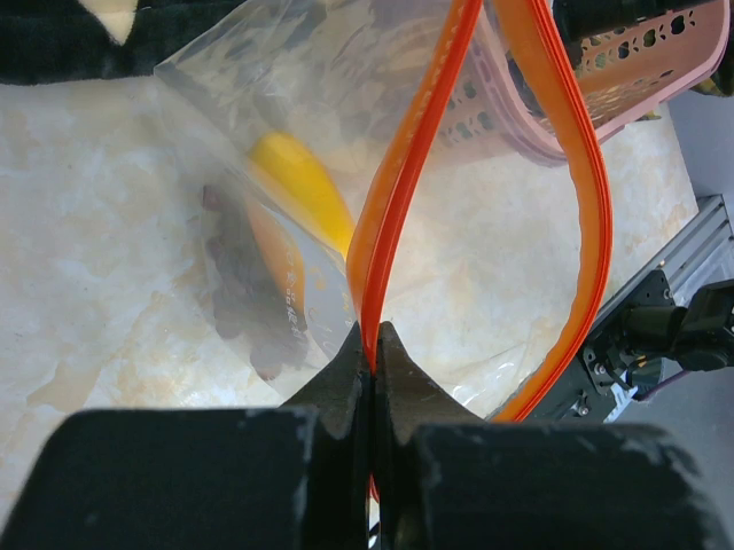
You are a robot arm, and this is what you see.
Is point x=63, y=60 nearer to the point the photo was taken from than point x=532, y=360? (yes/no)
yes

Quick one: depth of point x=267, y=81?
Roughly 344 millimeters from the viewpoint.

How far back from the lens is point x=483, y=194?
Roughly 462 millimeters from the viewpoint.

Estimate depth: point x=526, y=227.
It's roughly 492 millimeters from the lens.

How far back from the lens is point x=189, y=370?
Estimated at 324 millimeters.

